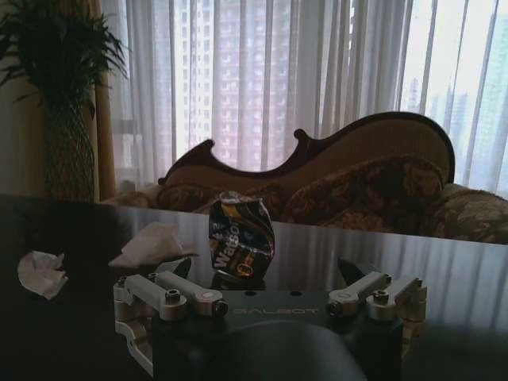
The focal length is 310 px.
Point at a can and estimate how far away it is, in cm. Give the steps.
Location: (241, 236)
Opposite edges: (209, 240), (274, 238)
Span in the image = √((274 − 209)² + (240 − 238)²) = 65 px
Physical span ≈ 8.1 cm
Depth = focal length × physical span / span in the image = 310 × 8.1 / 65 = 38.6 cm
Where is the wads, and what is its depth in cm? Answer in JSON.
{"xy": [41, 271], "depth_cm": 34.9}
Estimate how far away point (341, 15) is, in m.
2.10
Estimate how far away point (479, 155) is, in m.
2.06
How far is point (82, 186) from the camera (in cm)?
204.7
